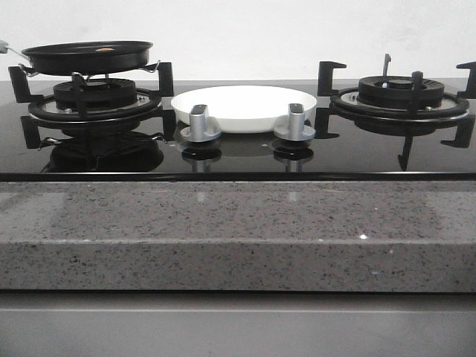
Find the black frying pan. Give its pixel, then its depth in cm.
(74, 57), 42.9 cm
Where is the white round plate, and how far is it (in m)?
(270, 103), 0.537 m
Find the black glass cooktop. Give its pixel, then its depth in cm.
(224, 131), 39.7 cm
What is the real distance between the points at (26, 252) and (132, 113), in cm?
27.0
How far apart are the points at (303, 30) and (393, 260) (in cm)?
62.6
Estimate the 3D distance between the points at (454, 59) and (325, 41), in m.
0.275
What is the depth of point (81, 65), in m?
0.432
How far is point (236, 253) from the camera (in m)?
0.236
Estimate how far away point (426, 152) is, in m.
0.839
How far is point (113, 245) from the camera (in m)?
0.235
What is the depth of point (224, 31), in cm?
75.3
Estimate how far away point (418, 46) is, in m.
0.756
